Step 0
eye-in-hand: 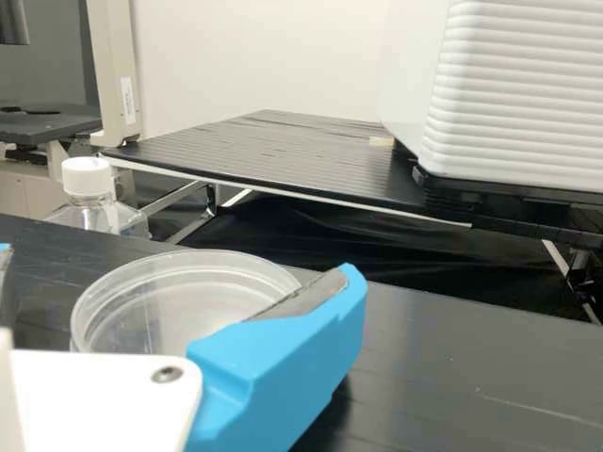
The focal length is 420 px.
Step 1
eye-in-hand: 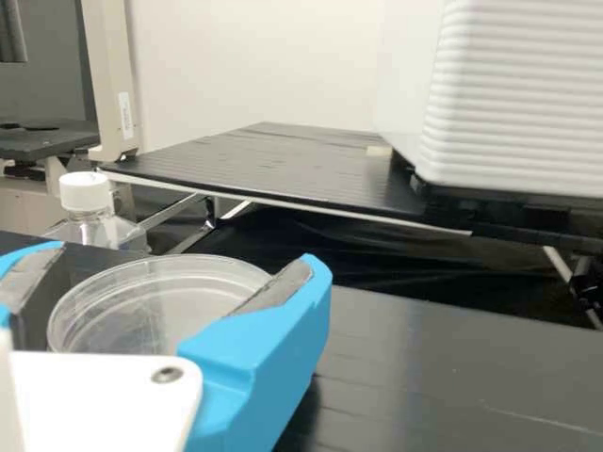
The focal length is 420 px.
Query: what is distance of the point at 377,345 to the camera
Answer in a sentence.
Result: It's 19.6 centimetres away.
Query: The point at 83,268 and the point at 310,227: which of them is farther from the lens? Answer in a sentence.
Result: I think the point at 310,227.
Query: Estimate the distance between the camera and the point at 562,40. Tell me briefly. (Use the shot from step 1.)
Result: 26.3 centimetres from the camera.
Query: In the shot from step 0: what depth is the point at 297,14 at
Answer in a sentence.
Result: It's roughly 96.8 centimetres from the lens.
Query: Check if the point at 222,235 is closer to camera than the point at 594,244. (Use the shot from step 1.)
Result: No.
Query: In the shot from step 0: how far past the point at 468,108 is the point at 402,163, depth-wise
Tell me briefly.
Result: Estimated 25.1 centimetres.
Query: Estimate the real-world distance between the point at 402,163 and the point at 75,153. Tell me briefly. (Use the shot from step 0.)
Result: roughly 39.1 centimetres
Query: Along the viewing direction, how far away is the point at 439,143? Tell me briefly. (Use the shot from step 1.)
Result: Roughly 29.9 centimetres from the viewpoint.
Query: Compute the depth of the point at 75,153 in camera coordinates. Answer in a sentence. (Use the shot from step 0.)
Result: That's 49.3 centimetres.
